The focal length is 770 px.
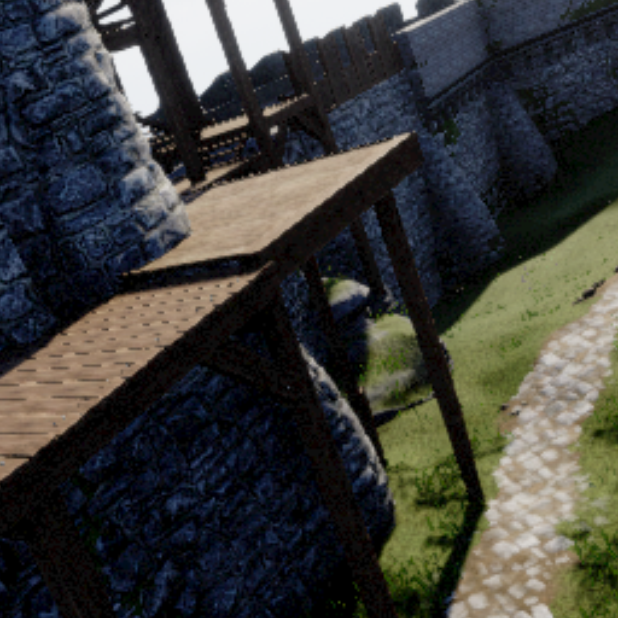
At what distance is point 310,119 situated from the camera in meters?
20.7

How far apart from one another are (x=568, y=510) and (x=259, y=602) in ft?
15.9

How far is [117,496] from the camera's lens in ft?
32.1

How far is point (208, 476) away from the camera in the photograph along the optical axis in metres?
11.0

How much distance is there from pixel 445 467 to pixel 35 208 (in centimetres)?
928

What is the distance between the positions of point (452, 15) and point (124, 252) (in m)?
25.6

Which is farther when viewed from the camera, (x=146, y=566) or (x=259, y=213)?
(x=259, y=213)

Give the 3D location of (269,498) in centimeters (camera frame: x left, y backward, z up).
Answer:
(69, -1176, -280)

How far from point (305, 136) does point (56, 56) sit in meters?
13.1

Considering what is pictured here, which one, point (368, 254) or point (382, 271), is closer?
point (368, 254)

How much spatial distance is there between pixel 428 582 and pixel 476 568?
72 cm

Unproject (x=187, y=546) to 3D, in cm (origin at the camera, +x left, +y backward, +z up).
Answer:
(171, -1044, -318)

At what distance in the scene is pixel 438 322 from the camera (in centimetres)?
2656

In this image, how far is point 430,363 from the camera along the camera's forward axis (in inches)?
509

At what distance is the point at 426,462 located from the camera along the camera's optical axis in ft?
52.0

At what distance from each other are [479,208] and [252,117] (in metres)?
13.3

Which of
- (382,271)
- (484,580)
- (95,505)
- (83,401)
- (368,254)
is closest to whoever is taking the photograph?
(83,401)

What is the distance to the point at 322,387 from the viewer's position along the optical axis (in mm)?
12817

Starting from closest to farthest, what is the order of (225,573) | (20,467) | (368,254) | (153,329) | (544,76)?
1. (20,467)
2. (153,329)
3. (225,573)
4. (368,254)
5. (544,76)

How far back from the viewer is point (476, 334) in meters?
21.7

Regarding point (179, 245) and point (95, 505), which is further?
point (179, 245)

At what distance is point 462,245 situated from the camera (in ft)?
97.2

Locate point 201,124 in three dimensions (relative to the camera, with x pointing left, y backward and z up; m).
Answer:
(3.33, -22.82, 5.60)
